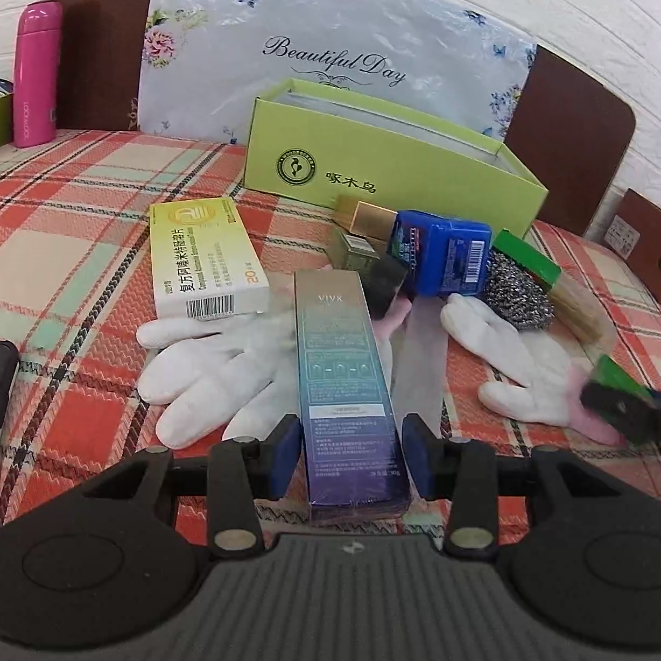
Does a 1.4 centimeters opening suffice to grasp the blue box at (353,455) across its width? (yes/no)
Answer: No
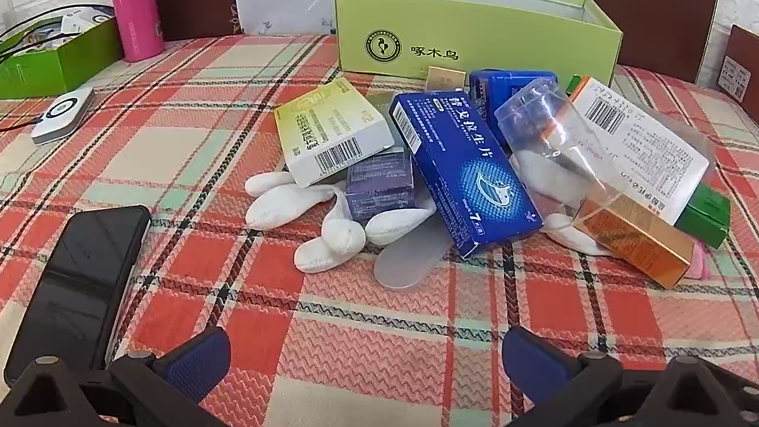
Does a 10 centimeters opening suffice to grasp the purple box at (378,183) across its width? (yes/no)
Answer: Yes
